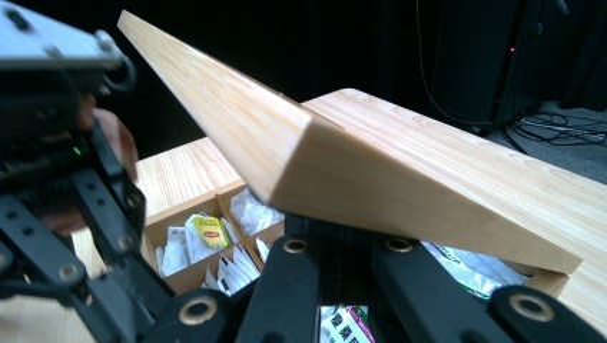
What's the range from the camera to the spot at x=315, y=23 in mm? 1143
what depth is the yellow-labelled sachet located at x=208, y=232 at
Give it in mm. 261
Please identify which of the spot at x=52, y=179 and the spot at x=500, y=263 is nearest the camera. spot at x=52, y=179
